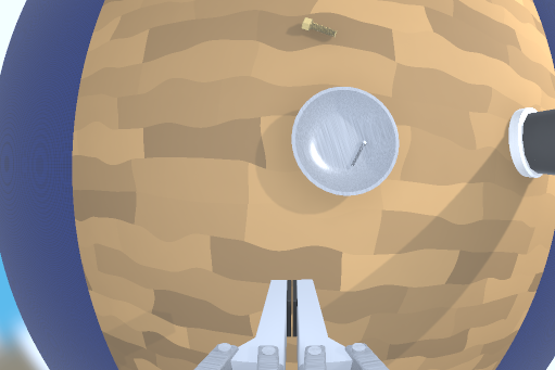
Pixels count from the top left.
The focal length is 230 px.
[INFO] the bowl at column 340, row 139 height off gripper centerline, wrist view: 4.0 in up
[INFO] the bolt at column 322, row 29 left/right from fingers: 1.2 in to the right
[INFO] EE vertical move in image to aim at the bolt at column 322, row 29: Up
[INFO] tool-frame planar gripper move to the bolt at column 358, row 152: 2.3 in to the right, then 3.5 in up
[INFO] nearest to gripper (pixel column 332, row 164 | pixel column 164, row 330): Pixel column 332, row 164
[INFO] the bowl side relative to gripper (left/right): Right
